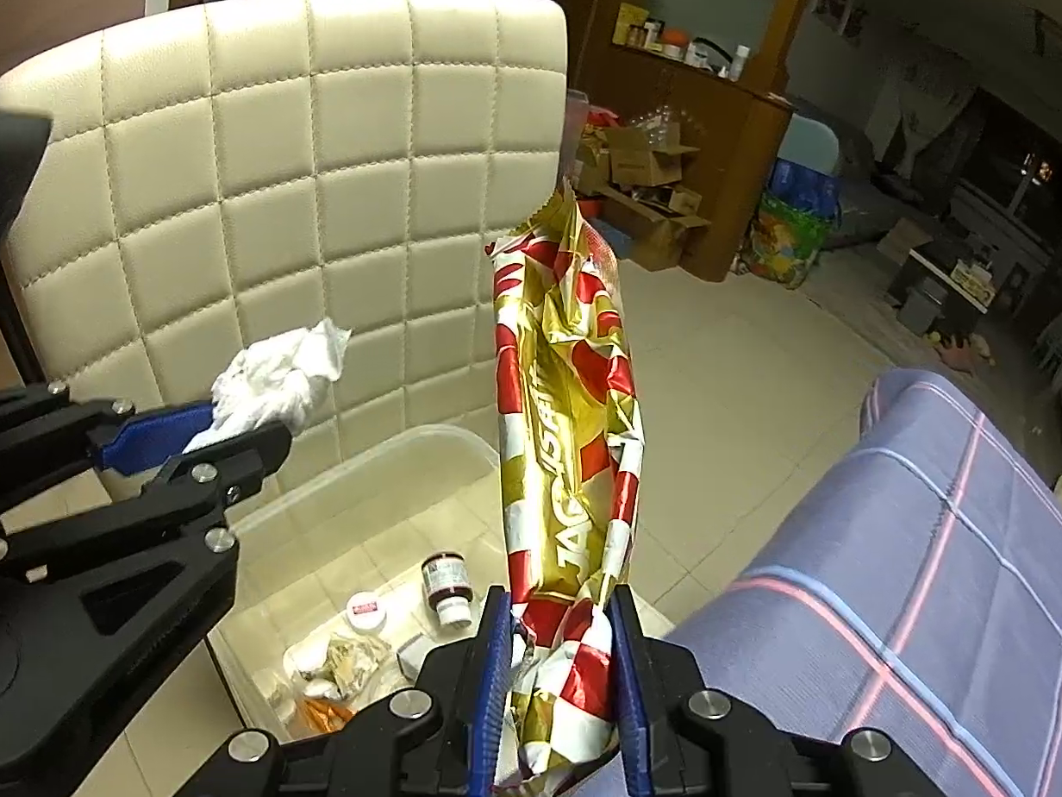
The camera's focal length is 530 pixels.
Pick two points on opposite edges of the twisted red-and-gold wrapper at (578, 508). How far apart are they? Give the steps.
Physical size ~ 2.8 cm
Edge pixels: (505, 509), (636, 508)
Apparent size = sqrt((636 - 505)**2 + (509 - 508)**2) = 131 px
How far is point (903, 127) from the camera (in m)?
3.631
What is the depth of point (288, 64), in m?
0.201
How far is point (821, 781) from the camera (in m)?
0.062
